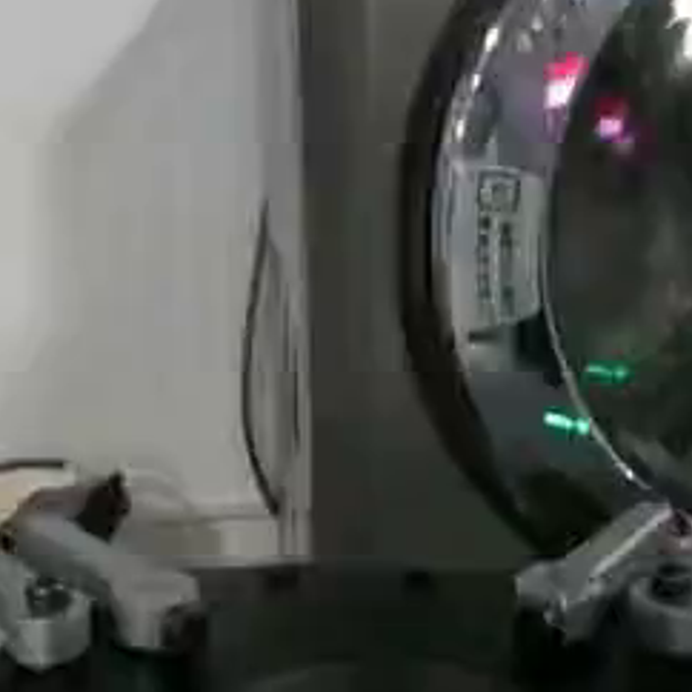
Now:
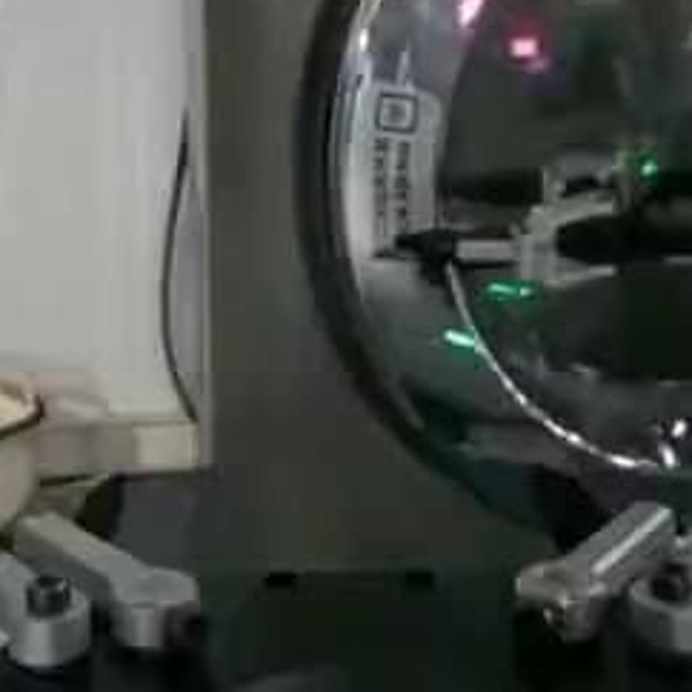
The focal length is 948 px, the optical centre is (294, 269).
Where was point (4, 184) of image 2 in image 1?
[88, 280]
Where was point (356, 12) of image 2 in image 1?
[451, 99]
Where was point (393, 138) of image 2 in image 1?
[495, 217]
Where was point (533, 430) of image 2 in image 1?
hidden
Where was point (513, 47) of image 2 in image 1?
[602, 126]
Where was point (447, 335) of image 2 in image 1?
[548, 417]
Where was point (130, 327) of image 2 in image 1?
[211, 420]
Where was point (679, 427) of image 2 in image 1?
out of view
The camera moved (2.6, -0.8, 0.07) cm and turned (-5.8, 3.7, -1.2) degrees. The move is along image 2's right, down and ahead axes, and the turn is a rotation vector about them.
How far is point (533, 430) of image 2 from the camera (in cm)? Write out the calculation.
Match in image 1: hidden, so can't triangulate
Depth by eye ≈ 62.2 cm
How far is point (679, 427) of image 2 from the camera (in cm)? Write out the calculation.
Match in image 1: out of view, so can't triangulate
Depth by eye ≈ 68.7 cm
